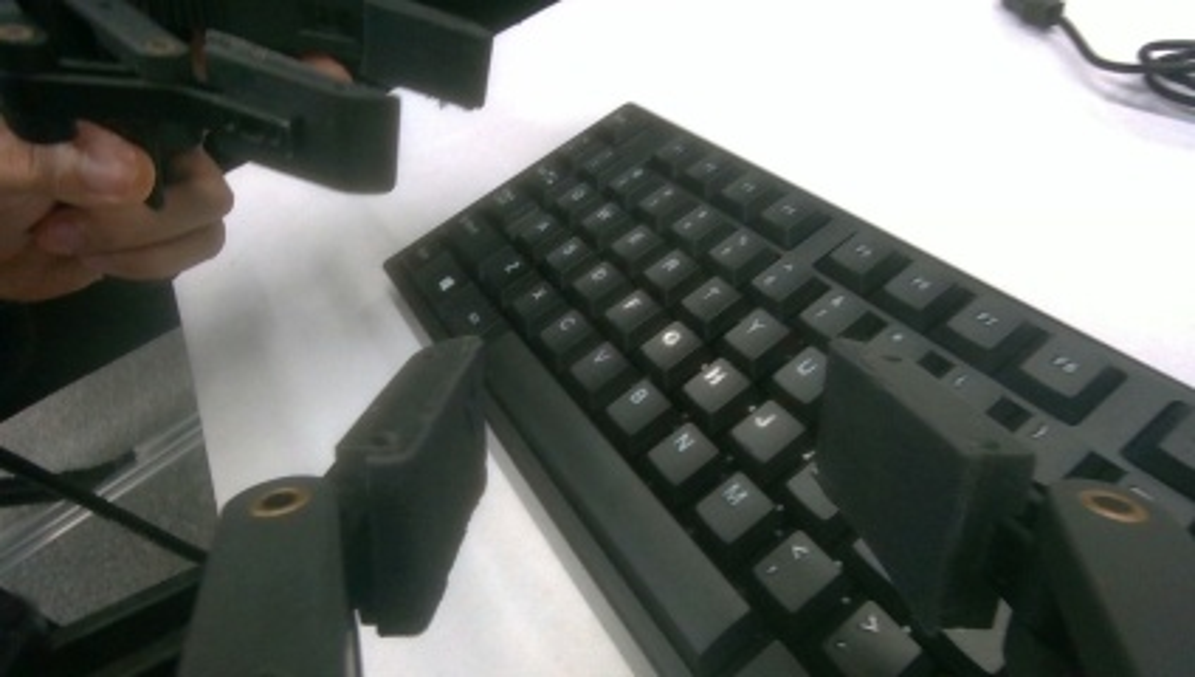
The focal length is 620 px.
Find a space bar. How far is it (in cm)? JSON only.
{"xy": [700, 610], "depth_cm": 12.9}
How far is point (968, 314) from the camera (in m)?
0.153
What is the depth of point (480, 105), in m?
0.200
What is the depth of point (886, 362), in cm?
8.8
